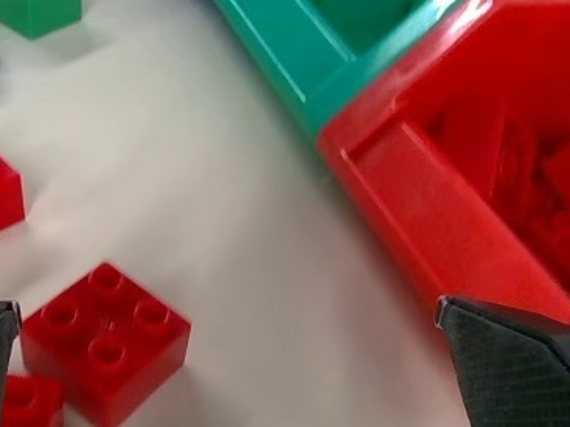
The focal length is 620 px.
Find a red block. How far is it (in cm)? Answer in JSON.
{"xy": [114, 343], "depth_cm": 14.5}
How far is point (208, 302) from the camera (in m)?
0.18
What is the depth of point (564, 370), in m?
0.07
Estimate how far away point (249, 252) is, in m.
0.20
